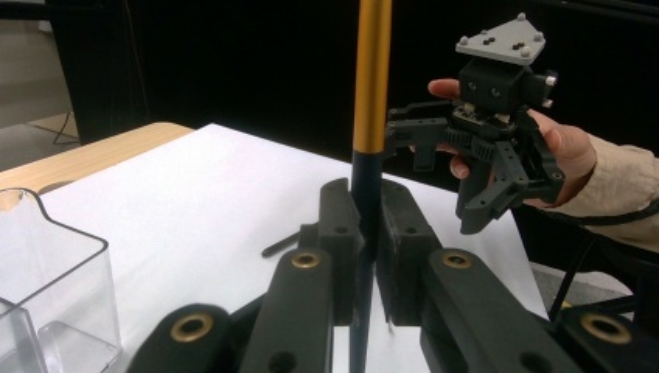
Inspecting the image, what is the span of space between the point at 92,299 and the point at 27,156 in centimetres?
181.7

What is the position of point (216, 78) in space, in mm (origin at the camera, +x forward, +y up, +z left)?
(1207, 388, 402)

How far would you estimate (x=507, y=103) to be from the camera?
0.24m

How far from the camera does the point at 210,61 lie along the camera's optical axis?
3.897 feet

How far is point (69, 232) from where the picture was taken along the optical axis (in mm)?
179

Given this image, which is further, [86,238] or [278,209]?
[278,209]

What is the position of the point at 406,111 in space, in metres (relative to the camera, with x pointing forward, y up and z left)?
(0.296, 0.066, -0.068)

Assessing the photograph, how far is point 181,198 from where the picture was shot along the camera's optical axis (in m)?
0.37

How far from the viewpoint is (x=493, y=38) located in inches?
9.52

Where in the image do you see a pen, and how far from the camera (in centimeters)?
(370, 94), 8.5 centimeters

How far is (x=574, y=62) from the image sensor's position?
35.54 inches

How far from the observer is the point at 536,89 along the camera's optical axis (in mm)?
228

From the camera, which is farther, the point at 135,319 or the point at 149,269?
the point at 149,269

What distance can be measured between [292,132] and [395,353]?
1.01 m

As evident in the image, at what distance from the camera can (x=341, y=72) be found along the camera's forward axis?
1.06m

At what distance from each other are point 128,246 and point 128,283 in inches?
1.80

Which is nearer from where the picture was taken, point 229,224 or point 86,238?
point 86,238

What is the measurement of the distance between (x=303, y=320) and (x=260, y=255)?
27.3 cm
